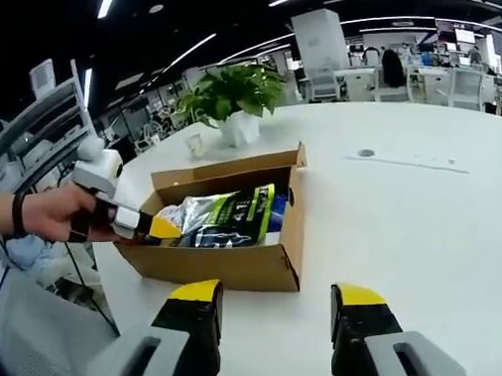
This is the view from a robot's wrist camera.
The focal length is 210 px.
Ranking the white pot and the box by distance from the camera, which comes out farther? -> The white pot
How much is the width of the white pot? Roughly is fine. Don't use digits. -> Fourteen centimetres
